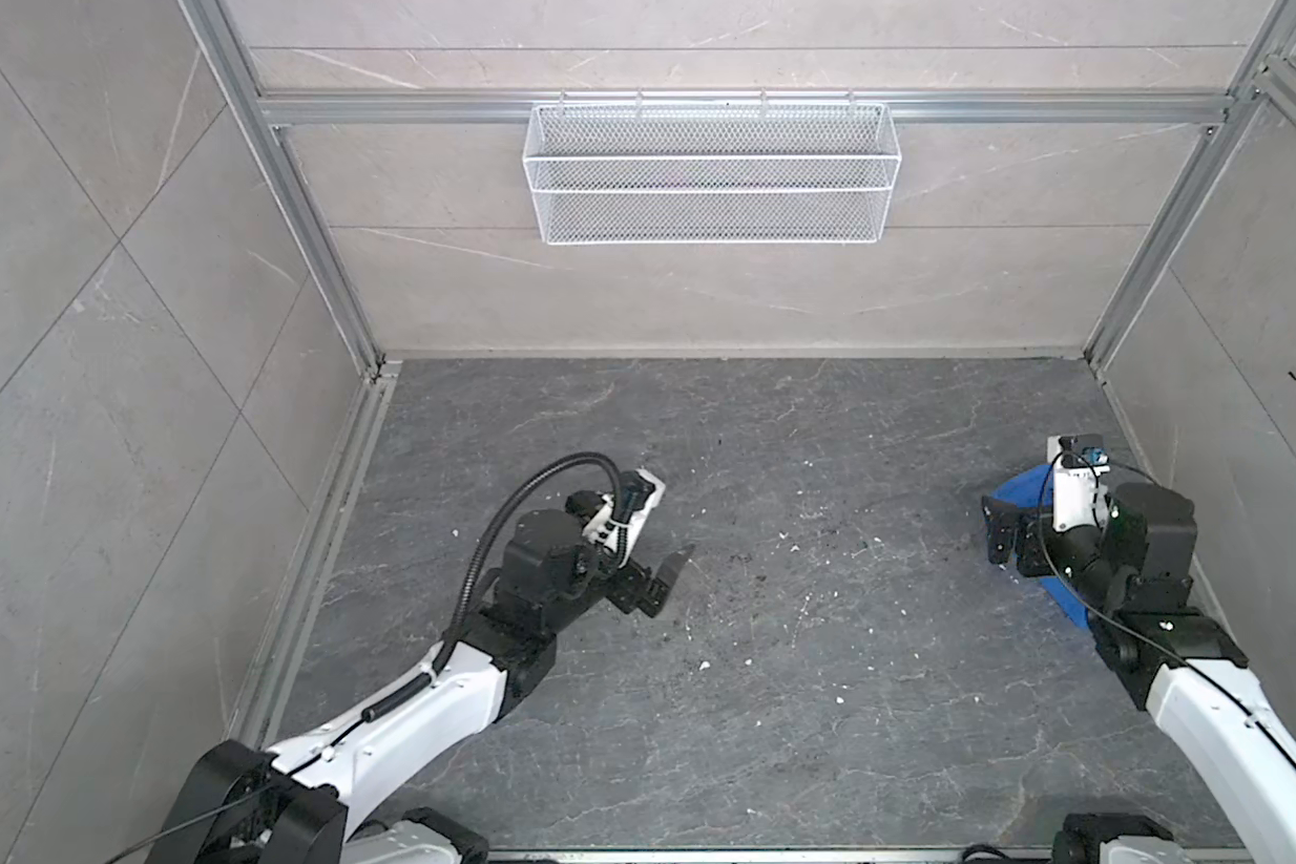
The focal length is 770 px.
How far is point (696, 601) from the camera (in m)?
0.957
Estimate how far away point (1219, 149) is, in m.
0.968
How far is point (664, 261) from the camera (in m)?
1.147
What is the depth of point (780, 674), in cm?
90.3
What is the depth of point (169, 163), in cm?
81.2
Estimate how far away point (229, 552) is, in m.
0.925
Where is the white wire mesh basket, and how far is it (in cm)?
(587, 186), 95.9 cm
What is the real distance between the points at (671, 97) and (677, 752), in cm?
76.2
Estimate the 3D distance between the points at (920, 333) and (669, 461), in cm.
47.0
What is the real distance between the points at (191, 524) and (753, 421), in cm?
72.0
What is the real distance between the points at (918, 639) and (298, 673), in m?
0.742
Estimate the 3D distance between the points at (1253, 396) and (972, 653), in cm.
47.9
